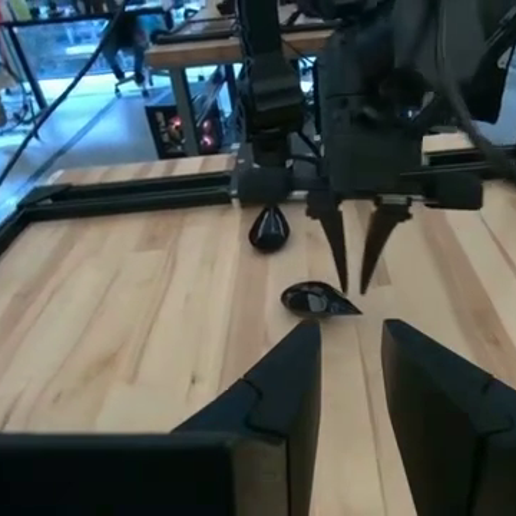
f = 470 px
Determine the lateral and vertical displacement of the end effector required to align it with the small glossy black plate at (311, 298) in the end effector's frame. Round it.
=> 1cm left, then 13cm down.
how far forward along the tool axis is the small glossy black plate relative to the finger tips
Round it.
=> 32cm.
